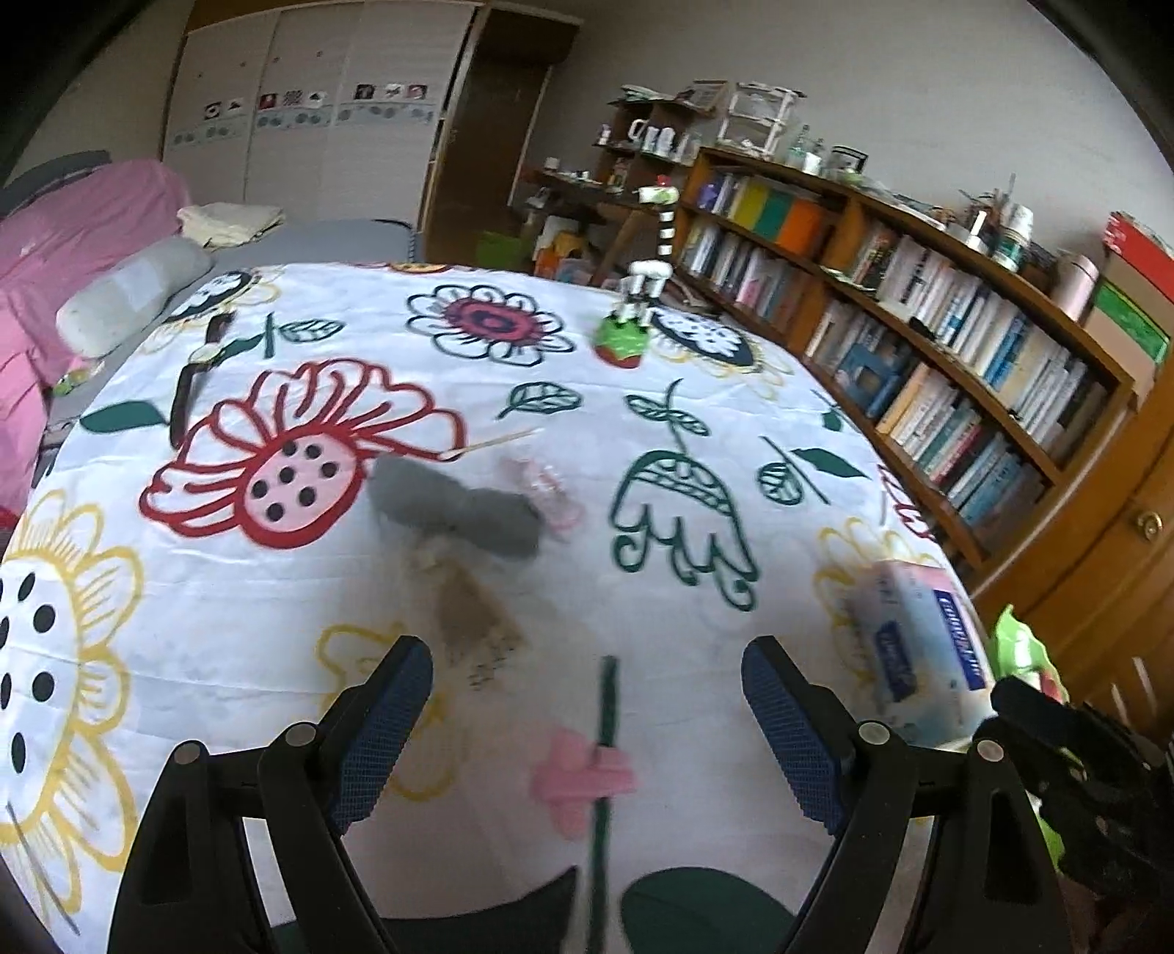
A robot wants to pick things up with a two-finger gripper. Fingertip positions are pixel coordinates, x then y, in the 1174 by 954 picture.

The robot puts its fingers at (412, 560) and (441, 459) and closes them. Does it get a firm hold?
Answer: Yes

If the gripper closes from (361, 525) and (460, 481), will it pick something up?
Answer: Yes

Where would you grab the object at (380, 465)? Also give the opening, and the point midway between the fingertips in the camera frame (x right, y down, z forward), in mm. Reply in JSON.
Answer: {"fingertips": [[418, 562], [461, 468]], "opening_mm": 65, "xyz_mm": [-73, -3, 213]}

